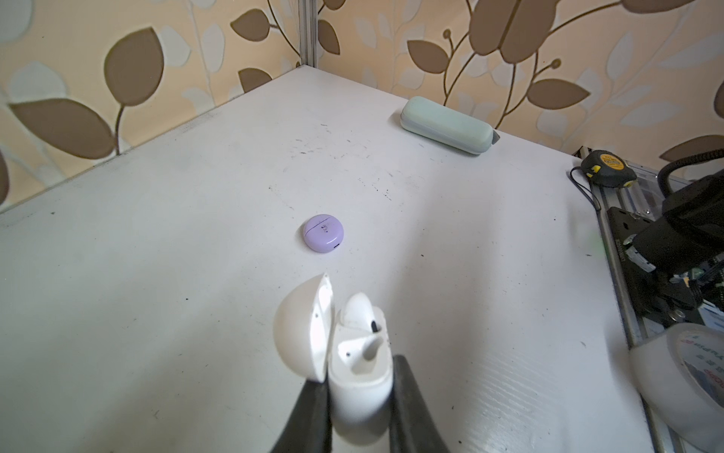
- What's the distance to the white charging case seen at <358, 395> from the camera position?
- Roughly 0.071 m.
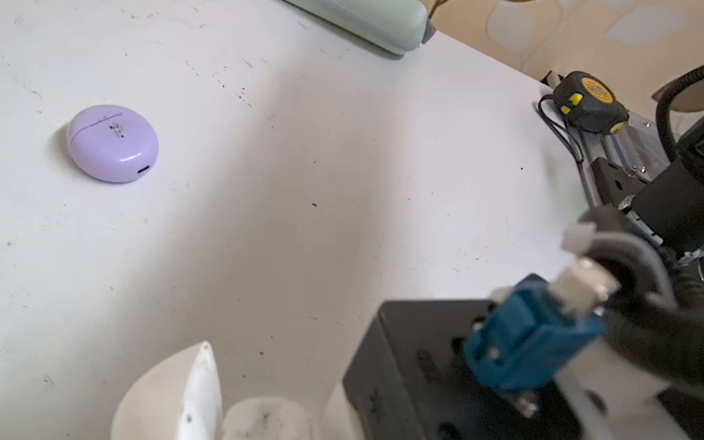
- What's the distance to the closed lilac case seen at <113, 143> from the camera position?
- Roughly 0.230 m.
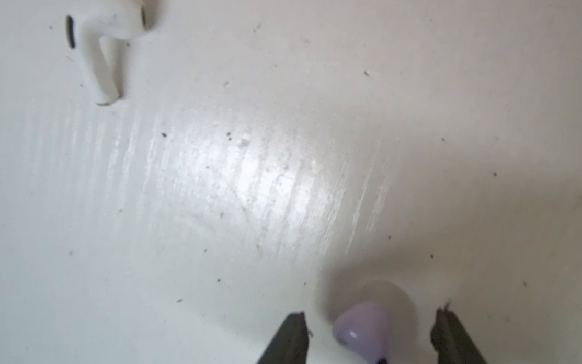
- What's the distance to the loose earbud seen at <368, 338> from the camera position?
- Roughly 0.099 m.
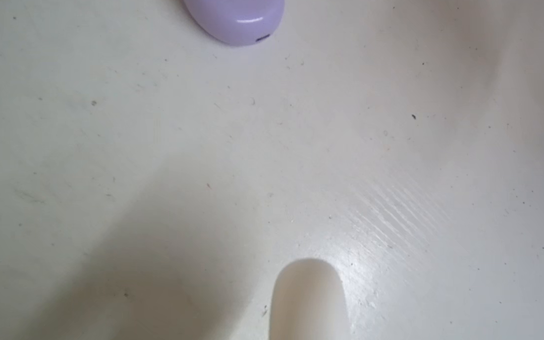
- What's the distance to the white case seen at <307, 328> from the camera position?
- Roughly 0.075 m.
